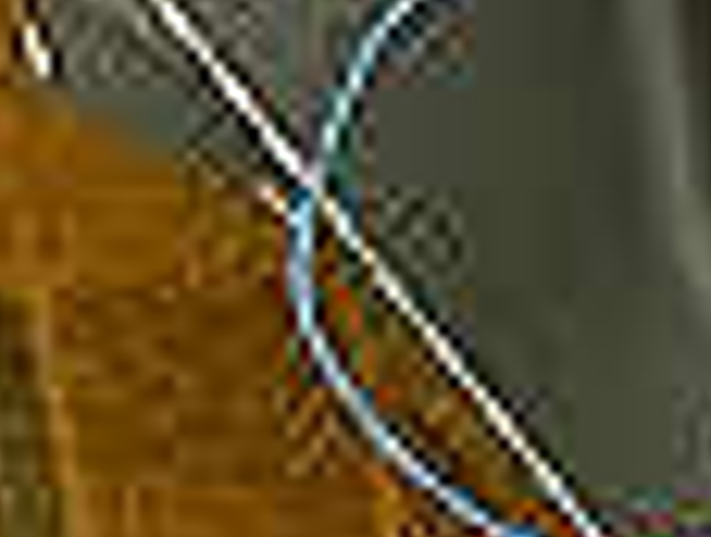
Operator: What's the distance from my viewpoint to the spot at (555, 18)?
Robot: 36.9 cm.
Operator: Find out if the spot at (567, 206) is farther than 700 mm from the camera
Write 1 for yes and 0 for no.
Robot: 0
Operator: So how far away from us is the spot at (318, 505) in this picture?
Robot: I'd say 72.9 cm.
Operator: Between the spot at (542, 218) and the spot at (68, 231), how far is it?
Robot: roughly 39.3 cm
